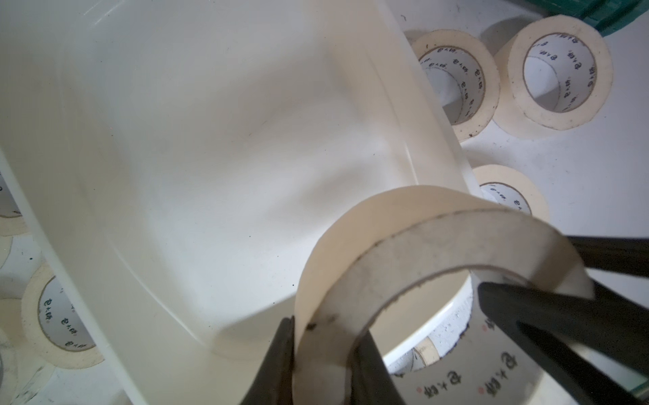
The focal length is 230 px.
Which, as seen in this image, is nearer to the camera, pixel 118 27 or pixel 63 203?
pixel 63 203

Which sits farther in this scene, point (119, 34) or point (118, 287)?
point (119, 34)

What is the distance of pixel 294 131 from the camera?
10.51 inches

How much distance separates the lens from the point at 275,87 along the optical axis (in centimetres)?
26.7

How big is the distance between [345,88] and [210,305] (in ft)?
0.939

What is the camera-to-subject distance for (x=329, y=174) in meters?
0.266

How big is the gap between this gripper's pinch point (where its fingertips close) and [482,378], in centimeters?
7.7

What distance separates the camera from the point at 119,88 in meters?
0.266

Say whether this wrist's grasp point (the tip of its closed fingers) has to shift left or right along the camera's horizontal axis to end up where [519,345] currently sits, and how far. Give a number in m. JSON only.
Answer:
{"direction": "right", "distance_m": 0.079}

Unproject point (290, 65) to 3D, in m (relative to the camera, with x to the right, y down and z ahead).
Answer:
(-0.038, -0.151, 0.267)

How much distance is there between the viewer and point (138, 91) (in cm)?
26.6

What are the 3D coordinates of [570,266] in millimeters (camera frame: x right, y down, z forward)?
(81, 20, 74)

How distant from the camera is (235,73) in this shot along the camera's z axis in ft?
0.876

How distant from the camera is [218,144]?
0.266 m

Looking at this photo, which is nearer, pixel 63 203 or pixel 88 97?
pixel 63 203

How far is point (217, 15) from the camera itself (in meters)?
0.267

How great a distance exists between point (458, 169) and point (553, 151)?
0.184m

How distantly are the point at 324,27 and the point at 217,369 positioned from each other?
0.369 m

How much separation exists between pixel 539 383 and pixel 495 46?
32.5cm

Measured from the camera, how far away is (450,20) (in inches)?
10.67

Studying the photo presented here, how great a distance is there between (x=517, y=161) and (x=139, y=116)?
451 mm

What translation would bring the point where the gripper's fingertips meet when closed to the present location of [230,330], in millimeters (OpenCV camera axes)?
(-108, 89, 166)

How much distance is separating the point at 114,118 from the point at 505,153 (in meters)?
0.465

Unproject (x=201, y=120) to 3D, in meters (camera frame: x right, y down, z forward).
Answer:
(-0.143, -0.090, 0.267)

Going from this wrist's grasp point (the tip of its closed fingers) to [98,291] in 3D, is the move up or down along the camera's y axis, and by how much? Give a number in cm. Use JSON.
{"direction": "down", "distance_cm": 1.9}
